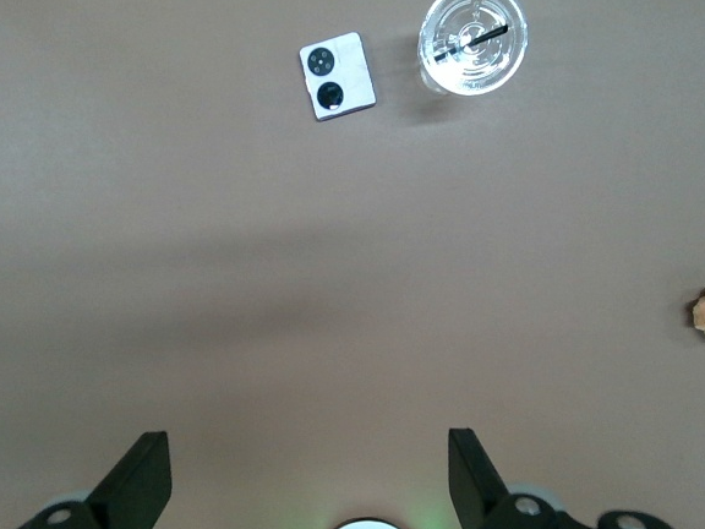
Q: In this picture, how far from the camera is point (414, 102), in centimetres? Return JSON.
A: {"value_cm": 58.0}
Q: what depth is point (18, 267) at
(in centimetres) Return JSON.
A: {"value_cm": 62.8}
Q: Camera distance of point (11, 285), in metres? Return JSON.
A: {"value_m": 0.634}
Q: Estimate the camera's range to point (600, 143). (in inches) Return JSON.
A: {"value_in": 23.1}
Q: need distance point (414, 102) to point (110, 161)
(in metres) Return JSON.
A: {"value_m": 0.392}
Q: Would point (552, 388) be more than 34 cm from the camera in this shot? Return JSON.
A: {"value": true}
